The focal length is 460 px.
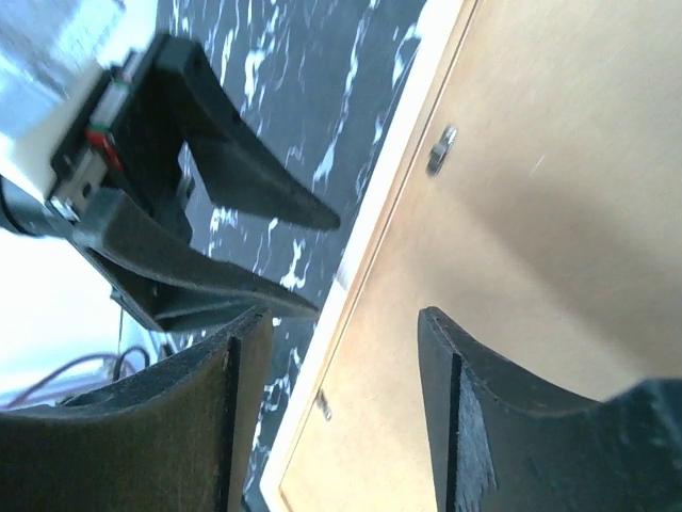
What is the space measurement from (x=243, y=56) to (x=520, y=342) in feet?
1.037

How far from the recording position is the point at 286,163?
0.341 m

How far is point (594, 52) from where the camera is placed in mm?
152

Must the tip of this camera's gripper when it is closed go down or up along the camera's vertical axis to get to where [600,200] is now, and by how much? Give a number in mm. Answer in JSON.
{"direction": "up", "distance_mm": 39}

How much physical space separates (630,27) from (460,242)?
0.329 feet

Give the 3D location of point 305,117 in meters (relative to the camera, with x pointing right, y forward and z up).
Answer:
(-0.024, 0.315, 0.093)

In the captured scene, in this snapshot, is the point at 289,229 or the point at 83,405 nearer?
the point at 83,405

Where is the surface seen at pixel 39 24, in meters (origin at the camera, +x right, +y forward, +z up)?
(-0.082, 0.130, 0.063)

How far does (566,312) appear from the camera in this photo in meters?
0.169

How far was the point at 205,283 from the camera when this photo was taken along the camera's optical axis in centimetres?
19.7

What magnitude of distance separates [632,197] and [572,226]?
2.2cm

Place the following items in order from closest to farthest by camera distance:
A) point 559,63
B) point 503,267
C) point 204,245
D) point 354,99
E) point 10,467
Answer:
point 10,467
point 559,63
point 503,267
point 354,99
point 204,245

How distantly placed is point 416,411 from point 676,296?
136 millimetres

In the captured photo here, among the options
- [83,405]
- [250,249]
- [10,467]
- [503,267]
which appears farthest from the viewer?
[250,249]

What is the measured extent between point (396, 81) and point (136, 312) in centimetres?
17.2

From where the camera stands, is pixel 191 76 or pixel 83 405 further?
pixel 191 76

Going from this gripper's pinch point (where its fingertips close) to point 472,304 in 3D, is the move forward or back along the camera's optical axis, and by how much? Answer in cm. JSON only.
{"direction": "forward", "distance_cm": 5.3}

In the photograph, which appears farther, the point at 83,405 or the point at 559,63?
the point at 559,63

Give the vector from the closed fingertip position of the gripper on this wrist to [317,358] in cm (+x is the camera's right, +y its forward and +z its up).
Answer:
(-1.6, 15.4, -4.8)

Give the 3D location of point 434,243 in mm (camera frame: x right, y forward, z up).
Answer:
(45, 218, 6)

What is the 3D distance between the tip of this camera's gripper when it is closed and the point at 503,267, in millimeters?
80

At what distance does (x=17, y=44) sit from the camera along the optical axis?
0.429 ft

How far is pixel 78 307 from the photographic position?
0.793m

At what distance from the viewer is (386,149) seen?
0.227 m

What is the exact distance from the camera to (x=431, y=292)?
0.730ft

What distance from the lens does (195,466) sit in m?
0.081
